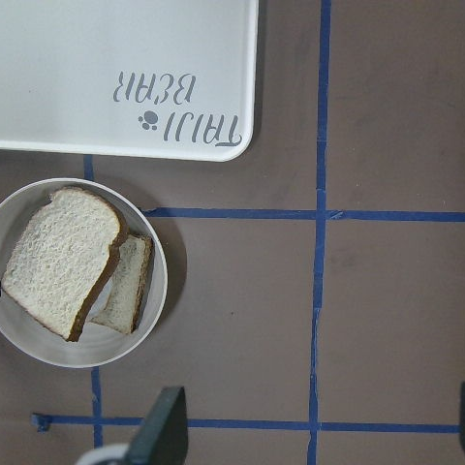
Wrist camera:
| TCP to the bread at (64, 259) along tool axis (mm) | 291 |
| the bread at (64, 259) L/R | left |
